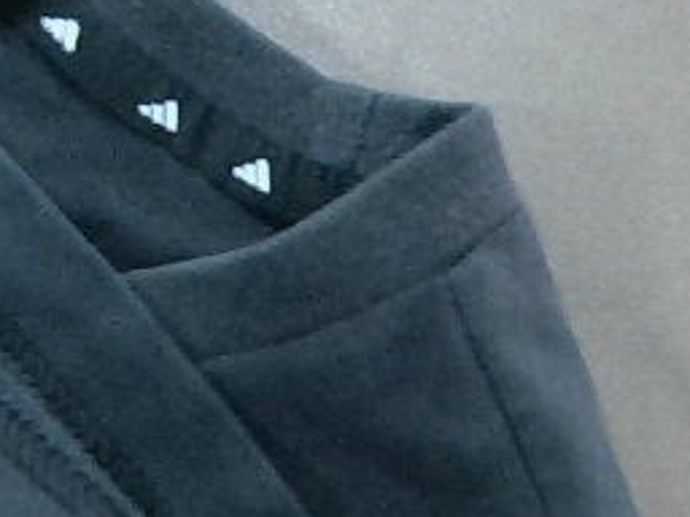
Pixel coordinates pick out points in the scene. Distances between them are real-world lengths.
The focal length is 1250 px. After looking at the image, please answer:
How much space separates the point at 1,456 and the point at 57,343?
18 millimetres

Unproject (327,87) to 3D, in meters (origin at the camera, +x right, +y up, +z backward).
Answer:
(-0.003, 0.026, -0.192)

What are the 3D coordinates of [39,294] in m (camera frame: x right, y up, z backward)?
(-0.045, -0.005, -0.185)

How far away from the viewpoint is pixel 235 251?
179 mm

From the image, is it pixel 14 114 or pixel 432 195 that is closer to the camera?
pixel 432 195

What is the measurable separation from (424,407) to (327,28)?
0.07m

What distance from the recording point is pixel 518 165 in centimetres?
19.1

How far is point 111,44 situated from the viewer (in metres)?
0.20

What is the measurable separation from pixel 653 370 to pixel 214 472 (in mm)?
65

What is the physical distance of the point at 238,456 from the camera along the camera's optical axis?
0.580 feet

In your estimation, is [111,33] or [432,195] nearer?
[432,195]

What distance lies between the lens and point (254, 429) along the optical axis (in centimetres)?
17.8

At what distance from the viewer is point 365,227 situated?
0.17 meters

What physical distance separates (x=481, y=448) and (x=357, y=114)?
2.15 inches

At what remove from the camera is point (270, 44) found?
196mm

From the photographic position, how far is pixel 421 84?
197 millimetres

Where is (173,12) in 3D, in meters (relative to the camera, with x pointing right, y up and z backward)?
(-0.027, 0.039, -0.199)

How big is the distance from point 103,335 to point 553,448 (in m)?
0.07

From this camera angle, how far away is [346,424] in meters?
0.17
